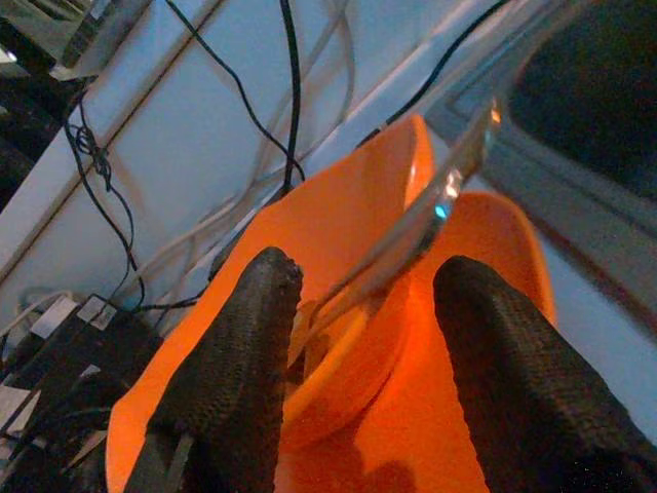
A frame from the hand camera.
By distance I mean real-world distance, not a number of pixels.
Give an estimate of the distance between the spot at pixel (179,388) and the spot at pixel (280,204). In the real scene, the spot at pixel (179,388) and the spot at pixel (280,204) are separated by 0.218 m, point to point.
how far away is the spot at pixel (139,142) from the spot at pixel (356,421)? The actual distance between the spot at pixel (356,421) and the spot at pixel (139,142) is close to 0.380 m.
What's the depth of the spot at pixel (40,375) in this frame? The range from the camera to the spot at pixel (40,375) is 0.454 m.
